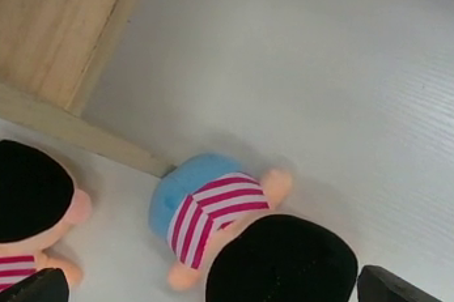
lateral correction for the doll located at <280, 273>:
right
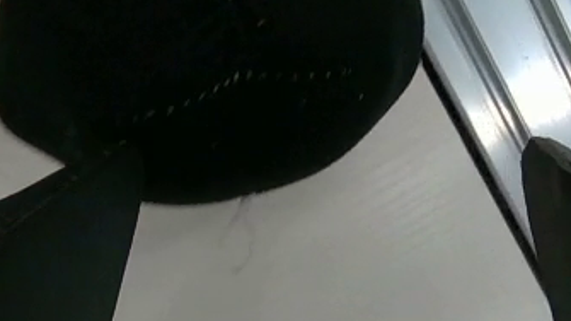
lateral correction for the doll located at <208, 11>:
left
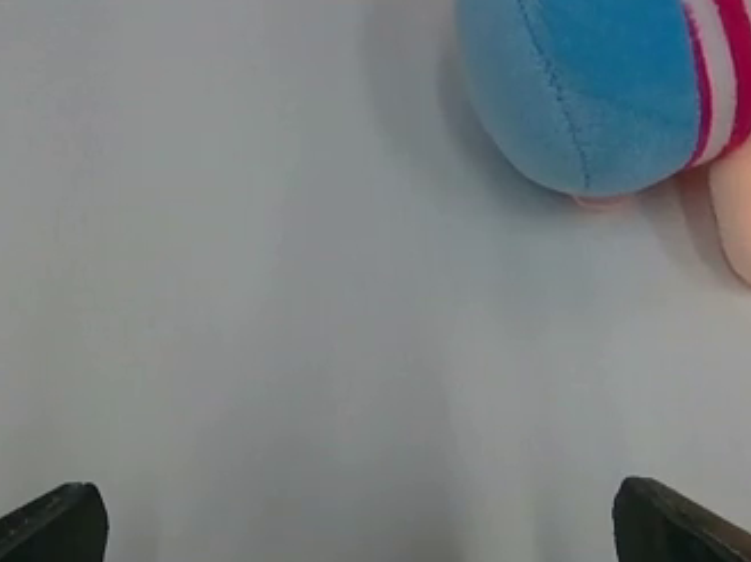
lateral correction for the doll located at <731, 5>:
right
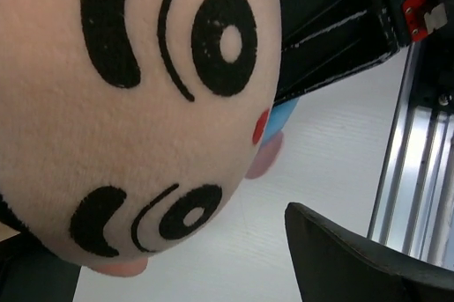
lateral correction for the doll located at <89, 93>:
left
